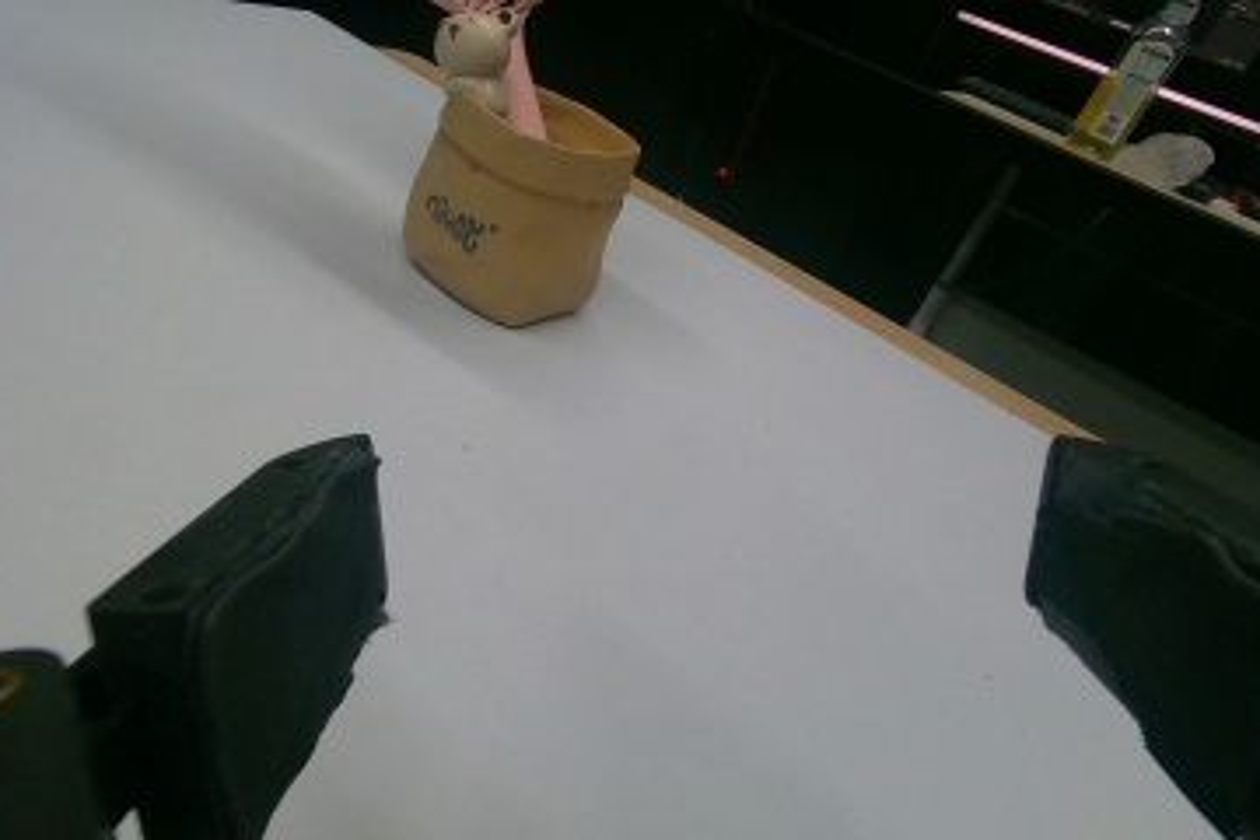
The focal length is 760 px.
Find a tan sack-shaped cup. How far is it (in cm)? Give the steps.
Location: (516, 197)
Opposite edges: (417, 171), (606, 234)
Apparent size = √((606 - 417)² + (234 - 171)²) = 199 px
True size ≈ 7.9 cm
Depth = focal length · true size / apparent size = 760 · 7.9 / 199 = 30.2 cm
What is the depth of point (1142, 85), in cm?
107.2
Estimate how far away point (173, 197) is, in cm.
30.5
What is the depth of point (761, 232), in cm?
182.9
